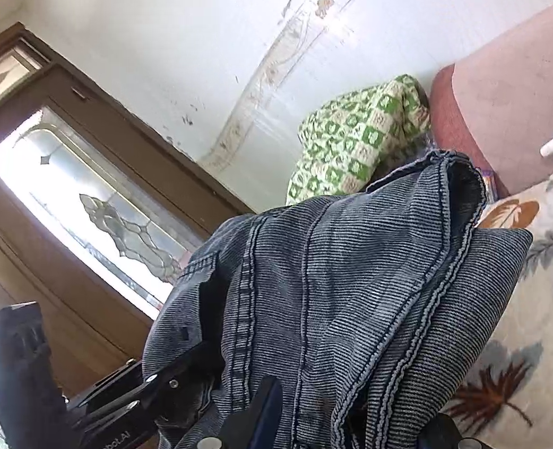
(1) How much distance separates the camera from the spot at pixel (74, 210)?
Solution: 42.1 inches.
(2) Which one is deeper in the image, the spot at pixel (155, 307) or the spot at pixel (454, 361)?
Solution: The spot at pixel (155, 307).
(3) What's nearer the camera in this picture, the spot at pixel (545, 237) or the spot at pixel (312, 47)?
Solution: The spot at pixel (545, 237).
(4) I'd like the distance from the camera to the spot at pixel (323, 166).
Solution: 28.0 inches.
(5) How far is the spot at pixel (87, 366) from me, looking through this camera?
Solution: 34.0 inches.
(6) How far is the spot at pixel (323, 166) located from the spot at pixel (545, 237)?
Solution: 19.0 inches.
